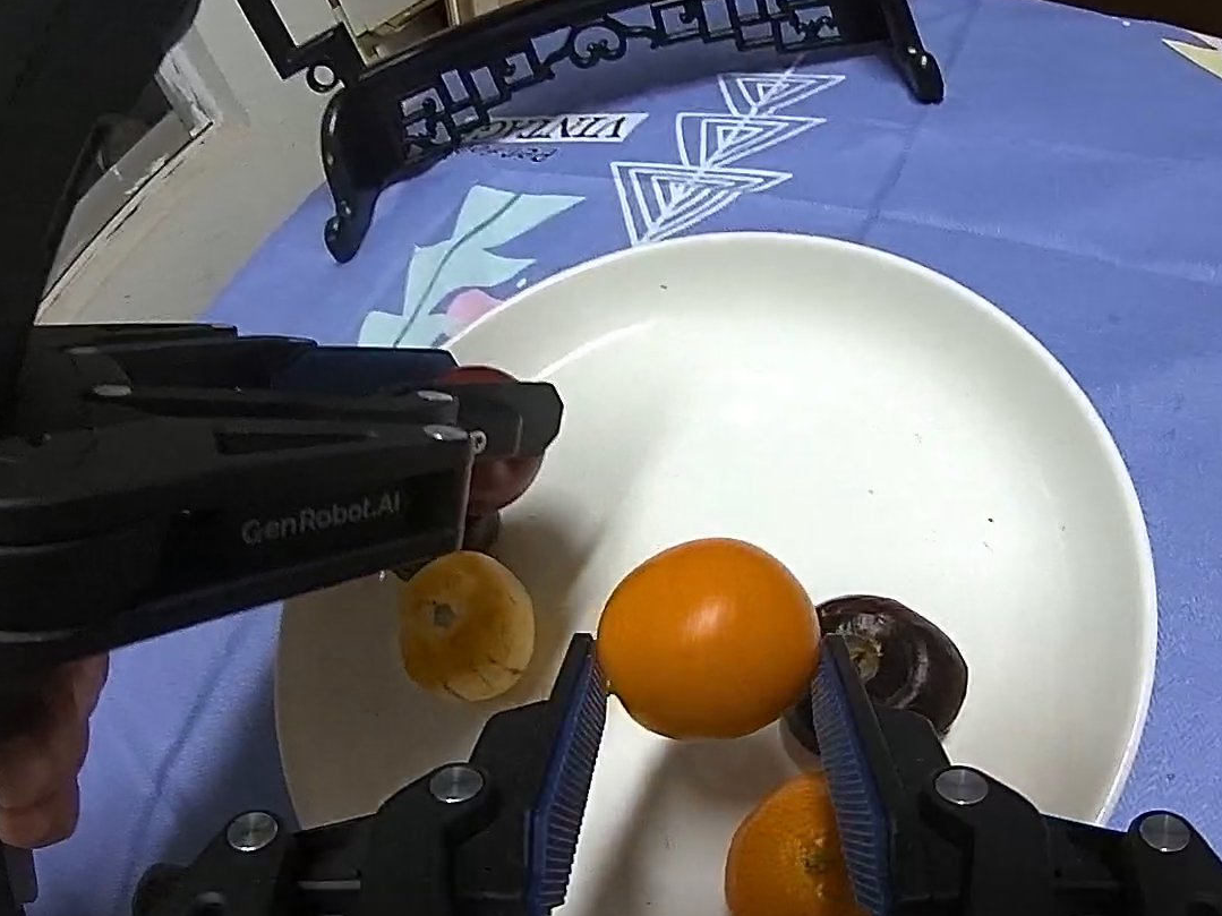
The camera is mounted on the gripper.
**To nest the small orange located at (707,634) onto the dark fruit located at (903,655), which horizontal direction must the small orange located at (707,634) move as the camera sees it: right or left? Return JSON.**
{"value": "right"}

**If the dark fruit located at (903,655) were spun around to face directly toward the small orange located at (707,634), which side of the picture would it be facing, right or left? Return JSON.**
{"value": "left"}

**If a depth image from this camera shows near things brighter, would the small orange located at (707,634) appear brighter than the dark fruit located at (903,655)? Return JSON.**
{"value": "yes"}

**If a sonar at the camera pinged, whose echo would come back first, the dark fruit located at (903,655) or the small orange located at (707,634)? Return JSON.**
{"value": "the small orange"}

